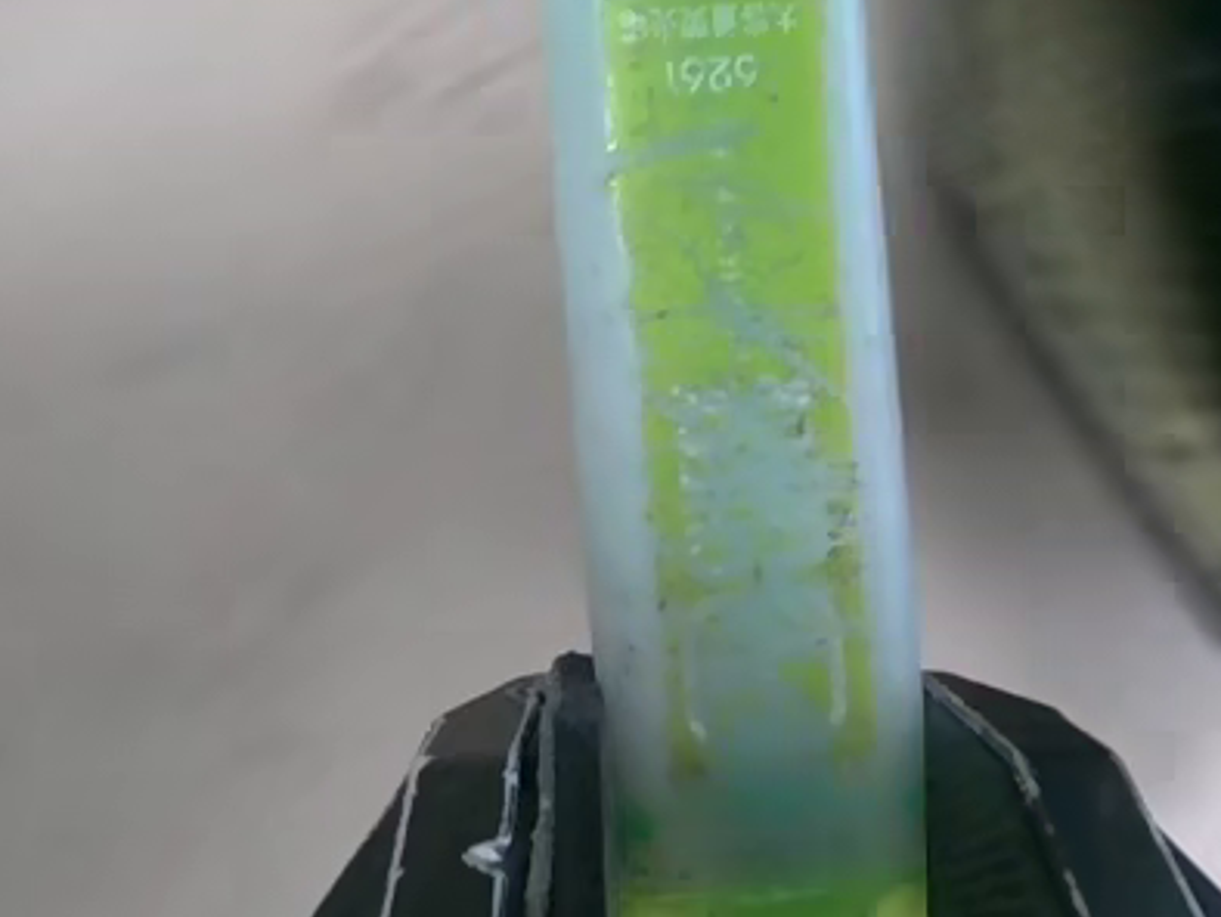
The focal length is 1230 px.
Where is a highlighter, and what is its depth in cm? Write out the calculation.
Pixel: (732, 456)
Edges: (590, 593), (911, 567)
Size in the image = √((911 - 590)² + (593 - 567)²) = 322 px
True size ≈ 2.2 cm
Depth = focal length · true size / size in the image = 1230 · 2.2 / 322 = 8.4 cm
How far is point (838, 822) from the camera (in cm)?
8.4
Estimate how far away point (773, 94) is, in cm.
8.5
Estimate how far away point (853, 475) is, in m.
0.084
